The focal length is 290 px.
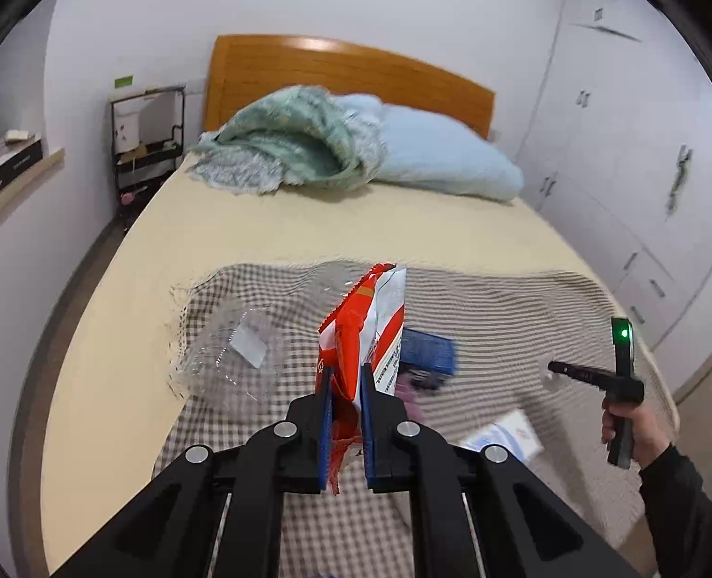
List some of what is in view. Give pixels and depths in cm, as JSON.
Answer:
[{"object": "brown checked cloth", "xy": [513, 307], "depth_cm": 66.9}]

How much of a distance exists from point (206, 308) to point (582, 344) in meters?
0.914

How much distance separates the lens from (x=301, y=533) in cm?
23.3

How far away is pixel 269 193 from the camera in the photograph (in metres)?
0.811

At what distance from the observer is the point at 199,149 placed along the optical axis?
787 millimetres

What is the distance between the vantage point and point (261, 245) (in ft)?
2.024

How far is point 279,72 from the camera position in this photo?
1.154m

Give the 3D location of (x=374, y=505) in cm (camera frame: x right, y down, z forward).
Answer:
(2.4, 25.9, 27.6)

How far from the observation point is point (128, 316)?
0.387 metres

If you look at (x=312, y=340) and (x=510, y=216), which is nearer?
(x=312, y=340)

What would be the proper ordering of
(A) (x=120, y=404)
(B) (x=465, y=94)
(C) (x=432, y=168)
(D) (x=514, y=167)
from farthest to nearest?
(B) (x=465, y=94) > (D) (x=514, y=167) > (C) (x=432, y=168) > (A) (x=120, y=404)

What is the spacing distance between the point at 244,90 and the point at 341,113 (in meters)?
0.838

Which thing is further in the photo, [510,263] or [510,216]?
[510,216]

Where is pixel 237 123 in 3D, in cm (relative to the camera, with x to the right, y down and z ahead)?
(-34.9, -50.4, 71.7)

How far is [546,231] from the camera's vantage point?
1.227m

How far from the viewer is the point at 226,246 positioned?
584mm

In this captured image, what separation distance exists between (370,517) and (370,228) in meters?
0.676

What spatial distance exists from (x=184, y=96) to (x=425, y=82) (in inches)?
53.65
